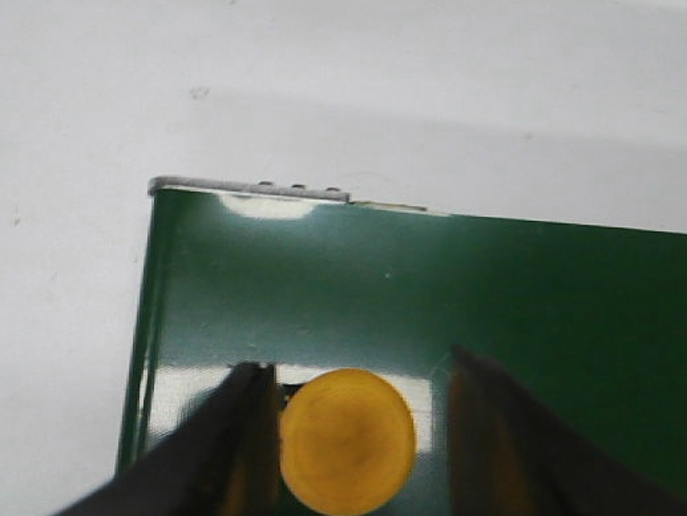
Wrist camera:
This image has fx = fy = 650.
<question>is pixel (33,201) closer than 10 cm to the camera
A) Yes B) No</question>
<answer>B)</answer>
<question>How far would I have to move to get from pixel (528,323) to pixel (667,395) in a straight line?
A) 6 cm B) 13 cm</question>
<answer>A)</answer>
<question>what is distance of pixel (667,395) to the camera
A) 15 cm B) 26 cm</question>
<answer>B)</answer>
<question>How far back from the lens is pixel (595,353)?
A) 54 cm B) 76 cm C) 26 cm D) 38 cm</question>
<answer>C)</answer>
